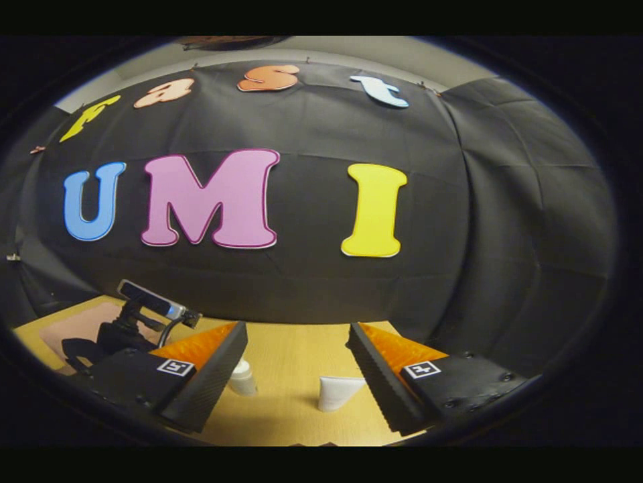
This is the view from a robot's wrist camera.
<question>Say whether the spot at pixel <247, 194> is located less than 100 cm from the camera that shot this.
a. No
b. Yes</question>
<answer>b</answer>
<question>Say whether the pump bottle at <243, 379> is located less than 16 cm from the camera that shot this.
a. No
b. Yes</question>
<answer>a</answer>
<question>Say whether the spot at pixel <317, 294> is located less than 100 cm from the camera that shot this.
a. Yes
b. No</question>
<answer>a</answer>
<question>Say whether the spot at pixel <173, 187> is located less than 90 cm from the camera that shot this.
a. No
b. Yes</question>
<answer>b</answer>
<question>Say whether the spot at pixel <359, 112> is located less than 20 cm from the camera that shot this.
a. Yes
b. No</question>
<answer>b</answer>
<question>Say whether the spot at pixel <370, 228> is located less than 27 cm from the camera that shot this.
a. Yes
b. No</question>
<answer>b</answer>
